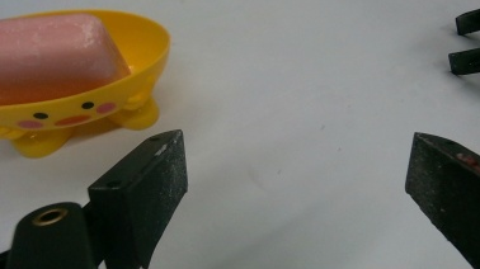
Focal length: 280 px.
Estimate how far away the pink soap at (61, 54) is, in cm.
13.8
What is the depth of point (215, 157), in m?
0.191
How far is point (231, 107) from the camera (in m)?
0.219
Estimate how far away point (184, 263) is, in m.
0.152
